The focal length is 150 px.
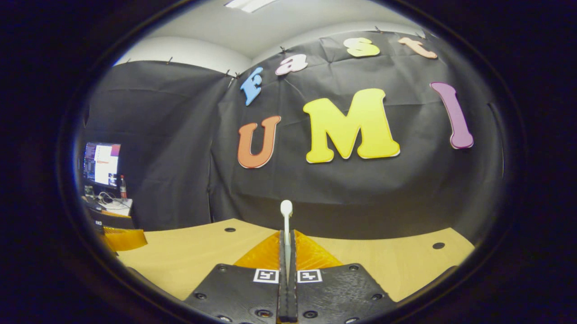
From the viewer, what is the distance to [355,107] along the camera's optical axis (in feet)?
1.524

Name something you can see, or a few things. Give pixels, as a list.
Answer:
- toothbrush (286, 209)

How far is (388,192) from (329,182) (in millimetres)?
211

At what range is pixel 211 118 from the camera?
1026 millimetres

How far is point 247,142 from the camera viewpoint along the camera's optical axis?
2.595 ft

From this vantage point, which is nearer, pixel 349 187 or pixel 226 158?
pixel 349 187

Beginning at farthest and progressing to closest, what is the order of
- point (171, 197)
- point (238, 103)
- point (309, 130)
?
1. point (238, 103)
2. point (171, 197)
3. point (309, 130)

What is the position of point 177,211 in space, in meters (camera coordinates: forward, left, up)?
(0.741, 0.785, -0.386)

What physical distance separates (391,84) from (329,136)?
1.242 ft

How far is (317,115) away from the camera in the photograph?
1.827 feet

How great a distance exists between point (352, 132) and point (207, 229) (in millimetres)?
808

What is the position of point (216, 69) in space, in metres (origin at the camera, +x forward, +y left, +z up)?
(1.008, 0.708, 1.034)

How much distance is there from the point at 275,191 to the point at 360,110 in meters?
0.508

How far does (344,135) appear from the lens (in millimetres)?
478

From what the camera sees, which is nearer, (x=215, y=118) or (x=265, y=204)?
(x=265, y=204)

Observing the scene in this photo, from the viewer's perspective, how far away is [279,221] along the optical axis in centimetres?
59.8

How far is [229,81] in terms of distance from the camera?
1136 millimetres

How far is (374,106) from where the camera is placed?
42.1cm
